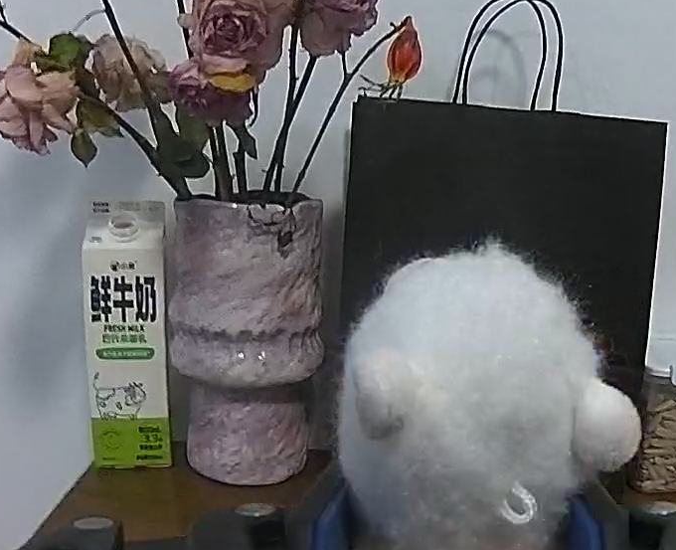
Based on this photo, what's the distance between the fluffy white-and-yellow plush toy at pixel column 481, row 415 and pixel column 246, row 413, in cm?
51.1 cm
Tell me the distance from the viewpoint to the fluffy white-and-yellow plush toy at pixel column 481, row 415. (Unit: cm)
The fluffy white-and-yellow plush toy at pixel column 481, row 415 sits about 12.3 cm away.
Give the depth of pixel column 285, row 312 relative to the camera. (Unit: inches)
23.4 in or so.
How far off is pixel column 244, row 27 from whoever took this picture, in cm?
The depth is 46.4 cm.
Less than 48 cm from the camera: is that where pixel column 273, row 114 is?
no
